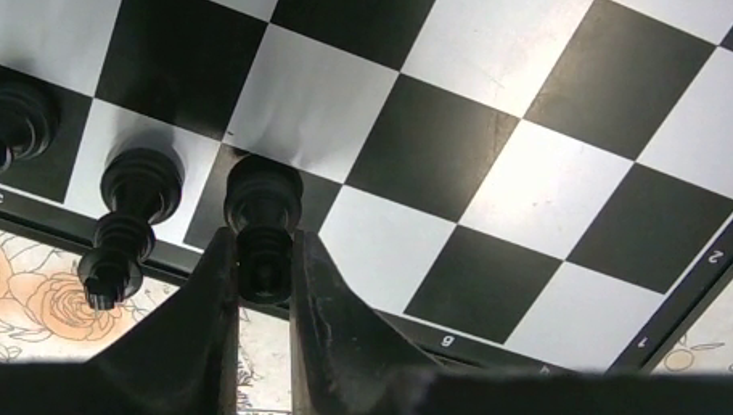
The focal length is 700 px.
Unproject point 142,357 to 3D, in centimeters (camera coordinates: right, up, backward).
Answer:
(-2.5, -1.7, -7.7)

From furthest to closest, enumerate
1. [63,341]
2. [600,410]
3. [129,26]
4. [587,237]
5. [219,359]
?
[63,341] → [587,237] → [129,26] → [219,359] → [600,410]

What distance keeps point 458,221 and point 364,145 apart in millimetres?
33

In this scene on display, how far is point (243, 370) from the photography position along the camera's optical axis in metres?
0.225

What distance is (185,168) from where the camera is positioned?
16.5 centimetres

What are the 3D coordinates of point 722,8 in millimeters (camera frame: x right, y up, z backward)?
(76, 43, -158)

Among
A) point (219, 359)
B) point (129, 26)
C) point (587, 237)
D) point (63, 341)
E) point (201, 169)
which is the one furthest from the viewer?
point (63, 341)

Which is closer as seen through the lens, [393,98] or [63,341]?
[393,98]

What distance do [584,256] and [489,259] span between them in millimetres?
25

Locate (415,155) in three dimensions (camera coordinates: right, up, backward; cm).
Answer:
(1.1, 1.3, -17.0)

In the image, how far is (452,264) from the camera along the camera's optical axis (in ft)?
0.619

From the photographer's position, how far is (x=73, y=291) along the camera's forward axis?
203mm

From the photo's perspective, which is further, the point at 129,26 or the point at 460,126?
the point at 460,126

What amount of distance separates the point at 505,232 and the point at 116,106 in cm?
10.2

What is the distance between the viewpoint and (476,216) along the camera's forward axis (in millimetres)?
181

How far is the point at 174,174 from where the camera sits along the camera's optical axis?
16.2cm

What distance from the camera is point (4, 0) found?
0.139m

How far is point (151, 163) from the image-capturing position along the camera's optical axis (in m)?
0.160

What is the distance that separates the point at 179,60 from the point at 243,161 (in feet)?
0.096

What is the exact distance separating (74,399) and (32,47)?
0.445 ft

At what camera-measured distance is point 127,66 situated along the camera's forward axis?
0.150 meters

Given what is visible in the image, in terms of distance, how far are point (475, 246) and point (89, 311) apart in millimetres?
117

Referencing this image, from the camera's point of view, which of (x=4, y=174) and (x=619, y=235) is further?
(x=619, y=235)
